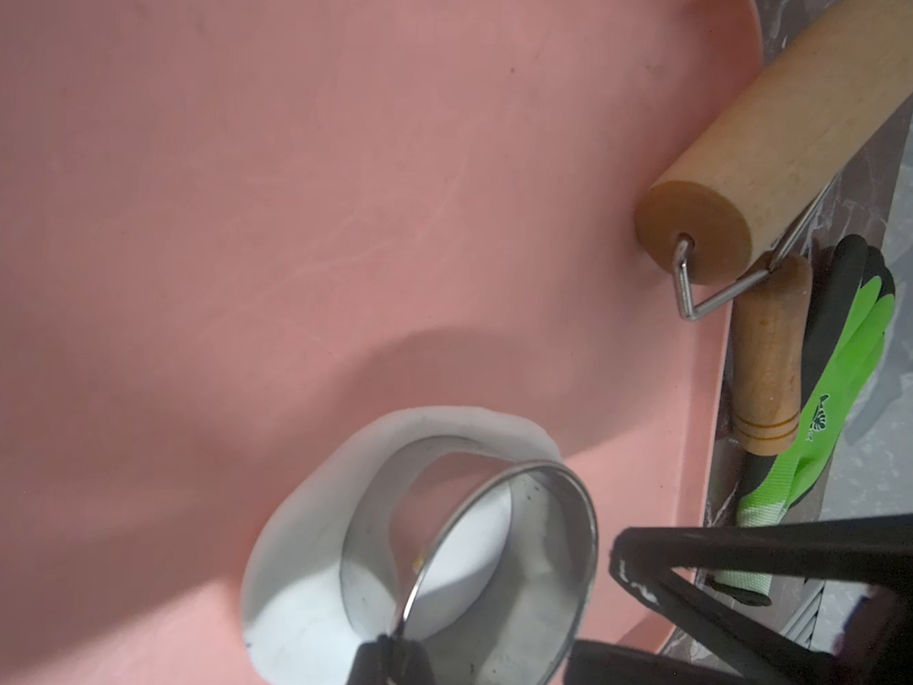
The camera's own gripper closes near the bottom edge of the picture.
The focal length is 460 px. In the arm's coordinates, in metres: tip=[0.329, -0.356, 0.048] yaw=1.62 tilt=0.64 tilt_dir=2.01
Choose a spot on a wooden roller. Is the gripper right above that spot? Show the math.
Wooden roller: at (804, 117)
Going straight down, the gripper lands at: (327, 593)
Error right in the picture ≈ 0.148 m
Error up in the picture ≈ 0.118 m
Picture right, in the arm's axes = (cos(yaw), sin(yaw)) = (cos(1.62), sin(1.62)) = (-0.049, 0.999)
Picture up, in the arm's axes = (-sin(yaw), cos(yaw)) = (-0.999, -0.049)
Move = error right * picture right + error up * picture up = 0.148 * (-0.049, 0.999) + 0.118 * (-0.999, -0.049) = (-0.125, 0.142) m
Target = tip + move = (0.329, -0.356) + (-0.125, 0.142) = (0.204, -0.214) m
Distance to move = sqrt((-0.125)^2 + 0.142^2) = 0.189 m
Lined up (within 0.02 m)? 0.189 >= 0.02, so no
